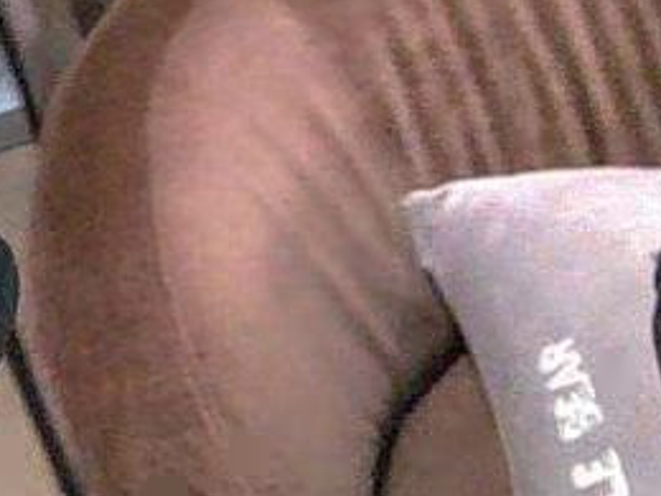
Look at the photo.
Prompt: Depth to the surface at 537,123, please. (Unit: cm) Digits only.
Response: 77.8

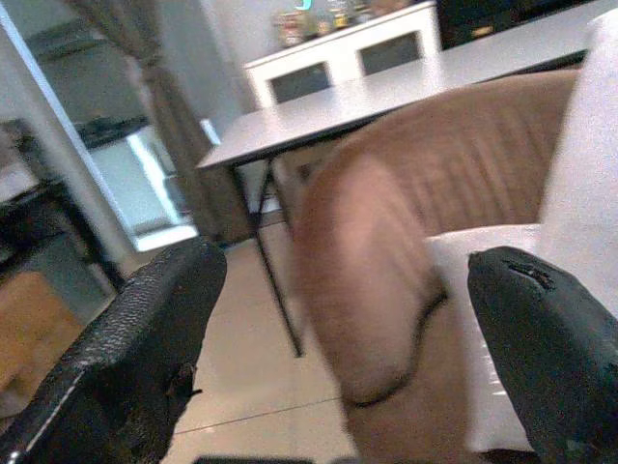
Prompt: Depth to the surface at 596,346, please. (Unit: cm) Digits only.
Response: 6.2

